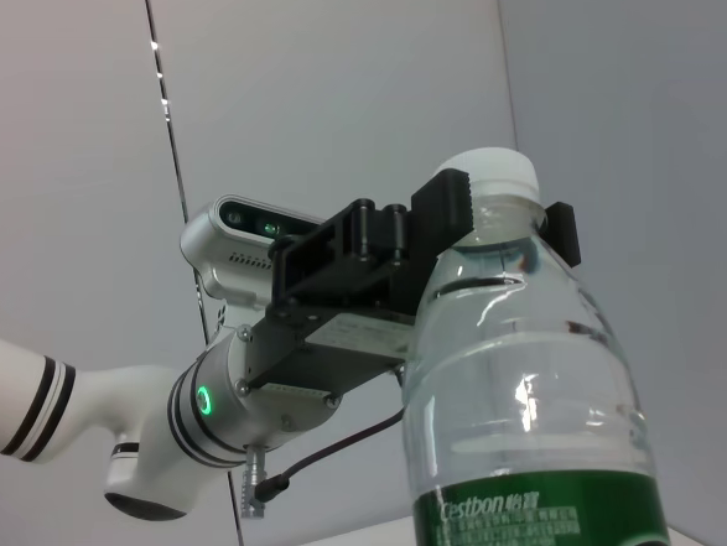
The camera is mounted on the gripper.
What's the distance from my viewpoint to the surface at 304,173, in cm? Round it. 76 centimeters
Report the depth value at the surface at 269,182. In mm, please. 755 millimeters
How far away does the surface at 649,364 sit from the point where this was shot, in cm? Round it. 68 centimeters
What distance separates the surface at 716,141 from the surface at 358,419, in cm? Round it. 43 centimeters
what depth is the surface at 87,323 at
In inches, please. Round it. 28 inches
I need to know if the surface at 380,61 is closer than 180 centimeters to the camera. Yes
